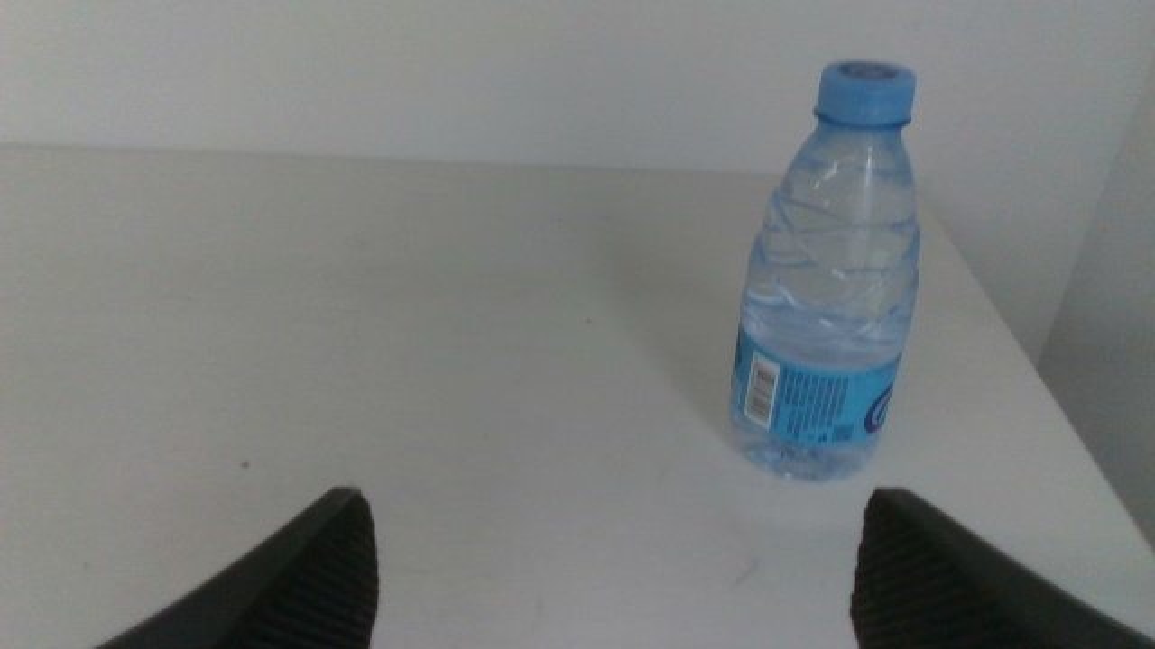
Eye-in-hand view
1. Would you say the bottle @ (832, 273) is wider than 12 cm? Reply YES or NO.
NO
